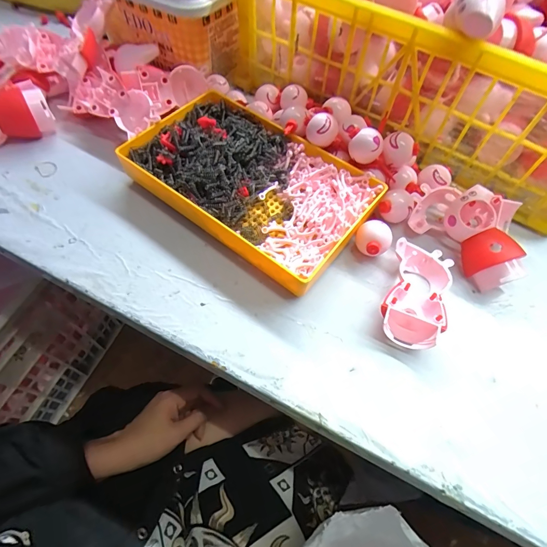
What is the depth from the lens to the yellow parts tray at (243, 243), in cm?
35.8
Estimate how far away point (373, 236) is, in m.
0.320
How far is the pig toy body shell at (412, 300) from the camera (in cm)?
31.2
